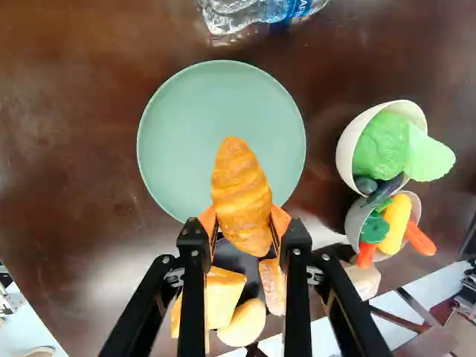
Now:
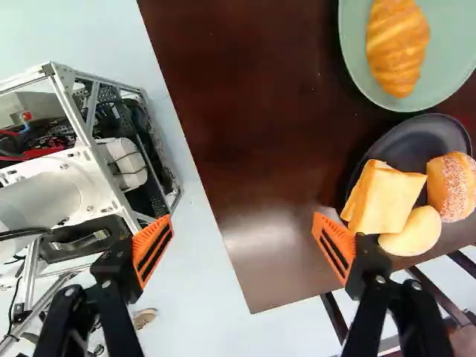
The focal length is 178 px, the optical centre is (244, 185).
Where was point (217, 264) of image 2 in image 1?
hidden
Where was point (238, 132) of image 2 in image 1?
[41, 245]
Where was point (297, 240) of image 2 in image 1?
hidden
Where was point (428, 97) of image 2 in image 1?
hidden
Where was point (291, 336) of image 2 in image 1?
out of view
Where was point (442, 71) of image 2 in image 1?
hidden
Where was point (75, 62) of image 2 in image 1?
out of view
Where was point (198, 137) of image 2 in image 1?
out of view
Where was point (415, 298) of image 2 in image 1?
on the gripper
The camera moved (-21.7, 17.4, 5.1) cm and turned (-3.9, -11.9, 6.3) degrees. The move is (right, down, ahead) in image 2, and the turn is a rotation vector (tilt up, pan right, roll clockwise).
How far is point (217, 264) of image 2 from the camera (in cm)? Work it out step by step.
Match in image 1: hidden, so can't triangulate
Depth by eye ~ 125.7 cm
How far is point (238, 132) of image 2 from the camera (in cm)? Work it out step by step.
Match in image 1: (41, 245)
Lens distortion: too large to triangulate
Depth by eye ~ 25.9 cm
